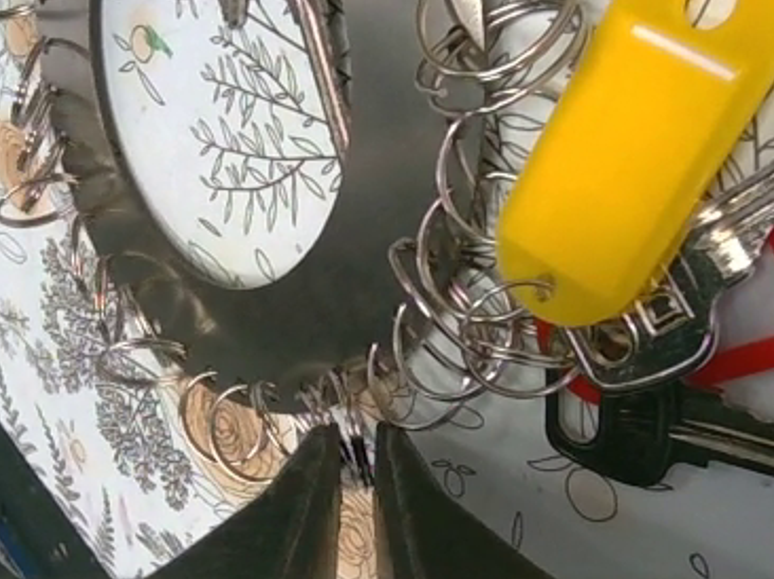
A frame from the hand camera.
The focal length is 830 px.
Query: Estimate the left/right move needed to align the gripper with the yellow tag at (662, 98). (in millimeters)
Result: Right: 35 mm
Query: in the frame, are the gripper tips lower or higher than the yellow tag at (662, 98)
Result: Lower
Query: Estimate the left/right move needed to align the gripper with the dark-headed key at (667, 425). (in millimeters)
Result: Right: 43 mm
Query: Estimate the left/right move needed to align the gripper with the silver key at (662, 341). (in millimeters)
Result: Right: 40 mm
